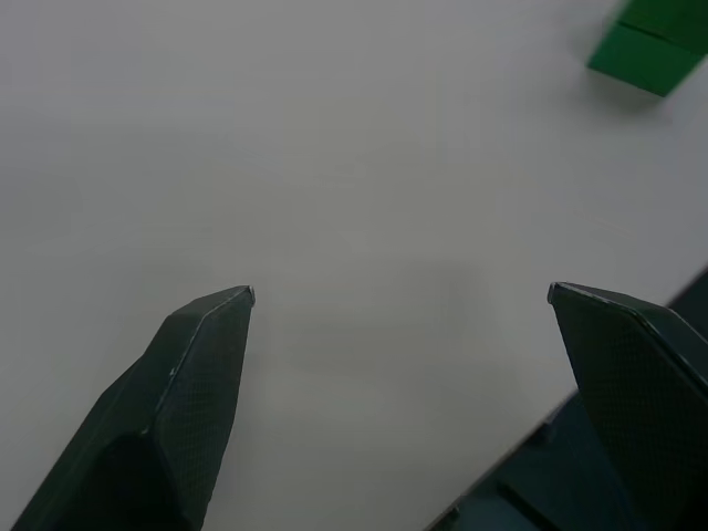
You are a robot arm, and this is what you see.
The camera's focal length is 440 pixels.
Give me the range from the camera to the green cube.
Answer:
15.2 cm.
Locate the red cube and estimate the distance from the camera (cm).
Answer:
No red cube in this image.
